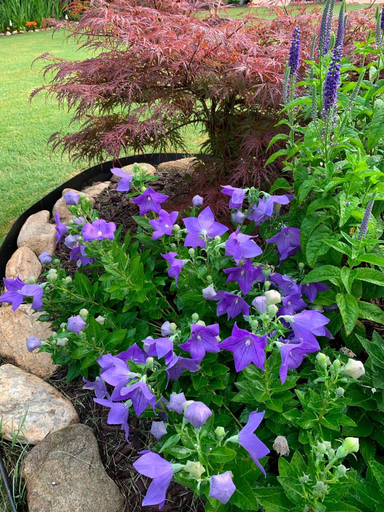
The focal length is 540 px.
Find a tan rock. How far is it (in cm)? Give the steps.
Location: (38, 237)
Edge pixels: (18, 235), (55, 240)
Span in the image = sqrt((55 - 18)^2 + (240 - 235)^2) = 37 px
Physical span: about 15.0 cm
Depth = focal length * physical span / span in the image = 540 * 15.0 / 37 = 218.9 cm
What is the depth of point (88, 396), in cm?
159.2
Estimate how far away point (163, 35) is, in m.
1.73
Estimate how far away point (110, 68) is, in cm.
182.2
